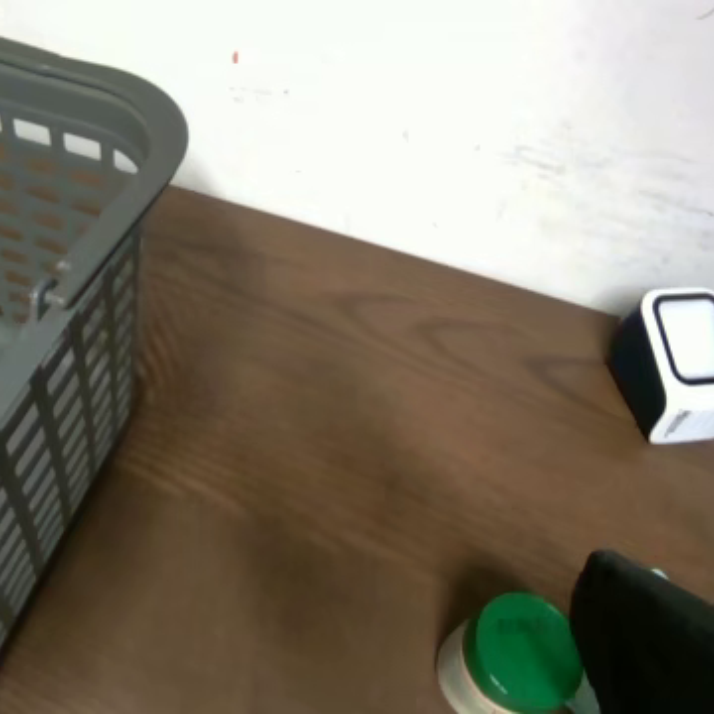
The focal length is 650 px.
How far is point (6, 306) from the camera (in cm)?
53.1
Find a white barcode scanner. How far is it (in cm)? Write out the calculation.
Position in the image: (679, 359)
Endpoints: (652, 293), (706, 440)
Apparent size = √((706 - 652)² + (440 - 293)²) = 157 px
Physical size ≈ 14.0 cm
Distance = focal length × physical size / apparent size = 650 × 14.0 / 157 = 58.0 cm
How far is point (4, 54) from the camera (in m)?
0.366
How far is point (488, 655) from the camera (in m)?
0.378
